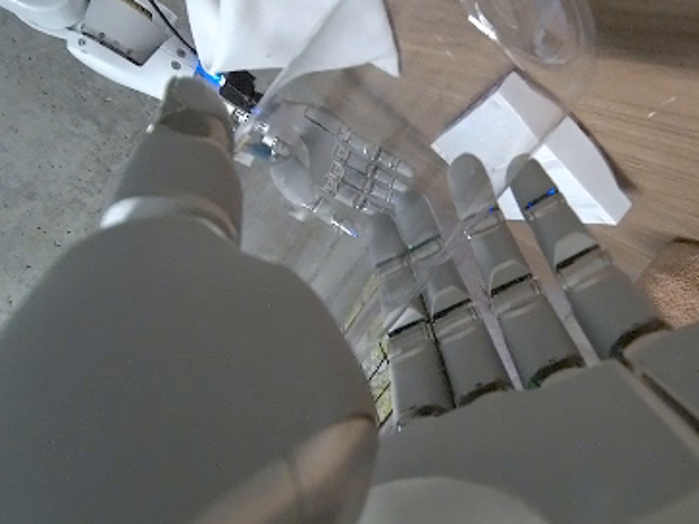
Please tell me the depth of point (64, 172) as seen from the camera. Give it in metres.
0.843 metres
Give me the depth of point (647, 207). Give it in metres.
0.265 metres
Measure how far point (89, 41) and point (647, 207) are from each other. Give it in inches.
20.0 inches
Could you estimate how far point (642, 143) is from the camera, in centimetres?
21.9 centimetres
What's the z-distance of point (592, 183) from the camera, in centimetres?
25.4 centimetres
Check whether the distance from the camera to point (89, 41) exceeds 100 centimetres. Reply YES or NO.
NO
